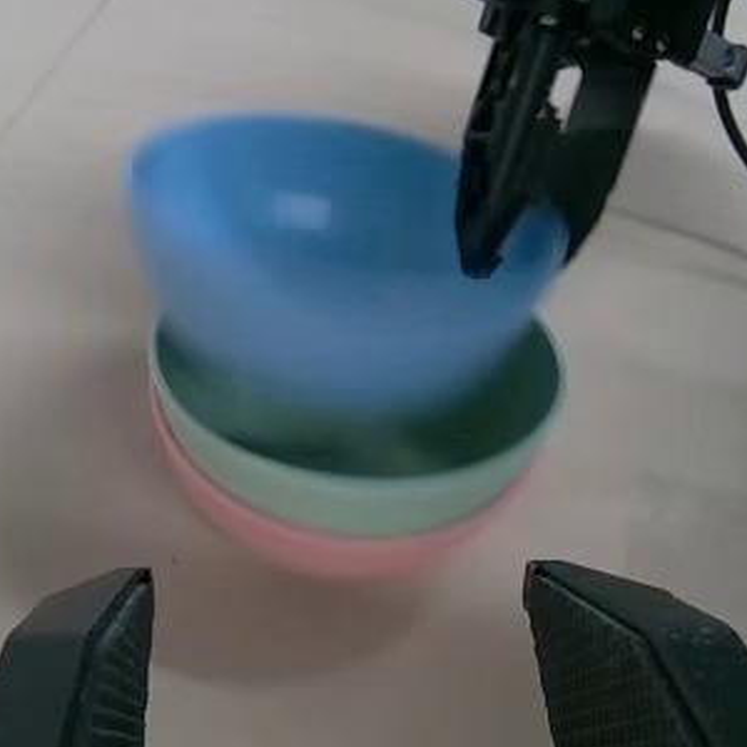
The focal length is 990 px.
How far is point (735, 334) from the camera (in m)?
0.42
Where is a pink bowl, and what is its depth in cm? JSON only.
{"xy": [310, 551], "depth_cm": 28.6}
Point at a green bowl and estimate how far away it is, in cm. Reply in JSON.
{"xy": [292, 471], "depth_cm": 26.3}
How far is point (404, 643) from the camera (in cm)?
31.7
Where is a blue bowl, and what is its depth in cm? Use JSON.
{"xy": [297, 235], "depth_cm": 34.0}
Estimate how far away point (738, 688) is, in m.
0.07
